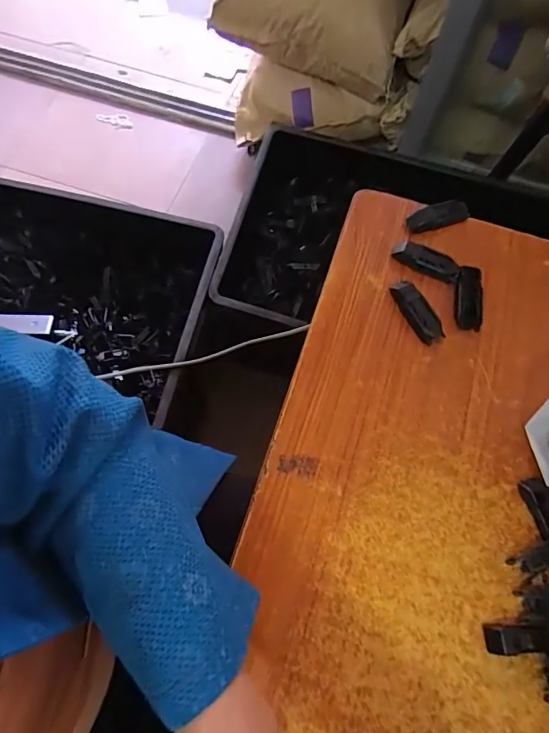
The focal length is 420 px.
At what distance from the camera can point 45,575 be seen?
9.53 inches

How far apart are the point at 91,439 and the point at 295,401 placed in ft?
0.602

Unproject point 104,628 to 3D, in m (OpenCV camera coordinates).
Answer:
(-0.094, 0.145, 0.232)

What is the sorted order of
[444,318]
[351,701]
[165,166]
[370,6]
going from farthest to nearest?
[165,166]
[370,6]
[444,318]
[351,701]

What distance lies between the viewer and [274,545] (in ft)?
1.087

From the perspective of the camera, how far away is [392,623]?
1.036ft

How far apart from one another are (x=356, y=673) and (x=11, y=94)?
1660 millimetres

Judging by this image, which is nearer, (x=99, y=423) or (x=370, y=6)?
(x=99, y=423)

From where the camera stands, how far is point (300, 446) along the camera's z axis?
0.361 meters

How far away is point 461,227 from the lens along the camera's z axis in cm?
44.4

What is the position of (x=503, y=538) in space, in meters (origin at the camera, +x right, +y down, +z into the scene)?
(0.186, 0.140, 0.339)

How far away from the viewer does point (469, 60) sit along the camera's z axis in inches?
37.02

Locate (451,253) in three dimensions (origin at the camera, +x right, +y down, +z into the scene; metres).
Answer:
(0.179, -0.113, 0.431)

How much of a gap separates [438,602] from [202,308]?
557 mm

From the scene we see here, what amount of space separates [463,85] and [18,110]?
123.4cm

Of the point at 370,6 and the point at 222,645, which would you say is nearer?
the point at 222,645

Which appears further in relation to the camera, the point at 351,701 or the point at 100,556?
the point at 351,701

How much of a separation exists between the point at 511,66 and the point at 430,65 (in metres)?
0.169

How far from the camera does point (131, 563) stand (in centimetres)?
23.0

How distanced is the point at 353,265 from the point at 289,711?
37.5 cm

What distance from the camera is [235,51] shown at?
1266 mm

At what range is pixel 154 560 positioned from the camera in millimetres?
232

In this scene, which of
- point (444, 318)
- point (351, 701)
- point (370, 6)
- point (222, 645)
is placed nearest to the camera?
point (222, 645)
